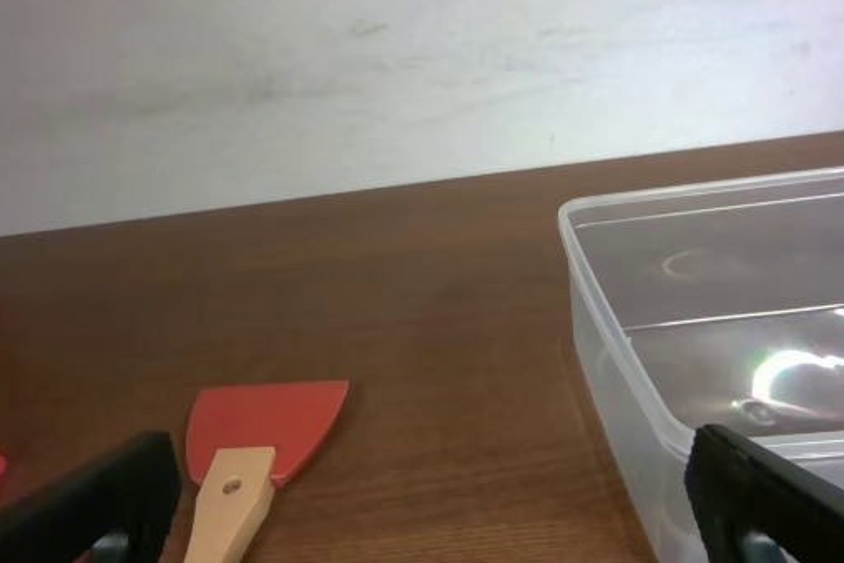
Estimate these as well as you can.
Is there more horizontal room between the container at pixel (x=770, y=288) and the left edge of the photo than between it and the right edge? yes
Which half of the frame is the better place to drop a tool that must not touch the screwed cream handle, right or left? right
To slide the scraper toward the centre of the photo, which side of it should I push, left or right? left
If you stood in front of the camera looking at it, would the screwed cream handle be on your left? no
